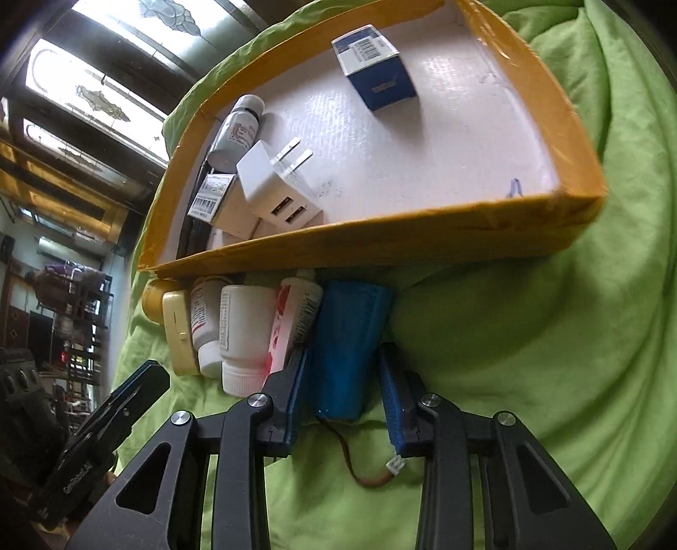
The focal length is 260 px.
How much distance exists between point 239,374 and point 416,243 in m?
0.101

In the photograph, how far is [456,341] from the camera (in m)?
0.096

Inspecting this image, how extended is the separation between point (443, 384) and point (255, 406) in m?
0.071

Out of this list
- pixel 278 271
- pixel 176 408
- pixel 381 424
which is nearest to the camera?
pixel 381 424

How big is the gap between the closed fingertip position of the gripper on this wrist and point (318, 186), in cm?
9.8

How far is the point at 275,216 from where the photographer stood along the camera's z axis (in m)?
0.123

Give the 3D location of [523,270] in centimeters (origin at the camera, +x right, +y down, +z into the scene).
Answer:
(7.5, -0.6, 8.7)

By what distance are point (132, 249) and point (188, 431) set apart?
2875 mm

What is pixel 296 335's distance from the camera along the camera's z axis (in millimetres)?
115

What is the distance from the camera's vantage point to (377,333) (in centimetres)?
11.1

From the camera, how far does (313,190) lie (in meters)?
0.147

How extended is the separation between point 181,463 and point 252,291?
8.6 centimetres

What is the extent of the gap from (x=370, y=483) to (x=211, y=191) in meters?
0.194

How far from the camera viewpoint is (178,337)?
0.148 meters

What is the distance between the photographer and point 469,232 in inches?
2.83

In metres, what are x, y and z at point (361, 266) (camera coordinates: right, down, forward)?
(0.009, -0.009, 0.119)

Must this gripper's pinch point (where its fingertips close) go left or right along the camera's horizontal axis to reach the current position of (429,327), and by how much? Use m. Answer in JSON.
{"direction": "right", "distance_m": 0.037}

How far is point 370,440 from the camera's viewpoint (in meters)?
0.109

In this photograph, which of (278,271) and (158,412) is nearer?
(278,271)

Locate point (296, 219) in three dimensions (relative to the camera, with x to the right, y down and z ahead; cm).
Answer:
(-2.3, -3.5, 13.1)

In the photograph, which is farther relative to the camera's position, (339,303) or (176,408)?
(176,408)

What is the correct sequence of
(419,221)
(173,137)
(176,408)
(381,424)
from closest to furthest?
1. (419,221)
2. (381,424)
3. (176,408)
4. (173,137)

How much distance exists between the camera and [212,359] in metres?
0.136

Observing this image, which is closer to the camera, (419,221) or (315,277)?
(419,221)

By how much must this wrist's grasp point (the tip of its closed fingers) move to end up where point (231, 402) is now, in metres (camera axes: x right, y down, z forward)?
(-0.068, 0.035, 0.009)

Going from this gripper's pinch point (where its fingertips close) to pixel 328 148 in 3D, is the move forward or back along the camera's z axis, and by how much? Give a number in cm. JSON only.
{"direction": "forward", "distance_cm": 2.1}

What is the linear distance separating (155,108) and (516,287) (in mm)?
1662
